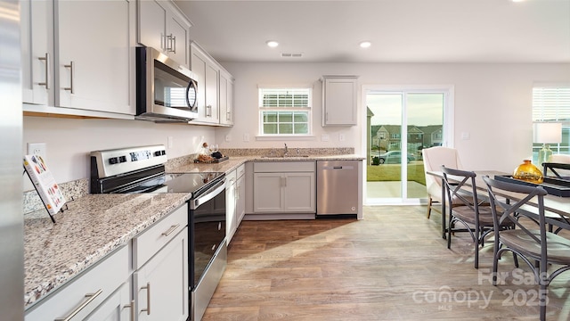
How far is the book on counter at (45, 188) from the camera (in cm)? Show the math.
Endpoints: (27, 155), (60, 212)
Physical size ≈ 26.3 cm
Size in pixels = √((60 − 27)² + (212 − 155)²) = 66 px
Focal length ≈ 280 px
Depth = focal length × physical size ÷ size in pixels = 280 × 26.3 ÷ 66 = 111.6 cm
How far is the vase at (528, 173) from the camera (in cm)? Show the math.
Endpoints: (512, 174), (543, 174)
Physical size ≈ 26.4 cm
Size in pixels = 543 − 512 = 31 px
Depth = focal length × physical size ÷ size in pixels = 280 × 26.4 ÷ 31 = 238.5 cm
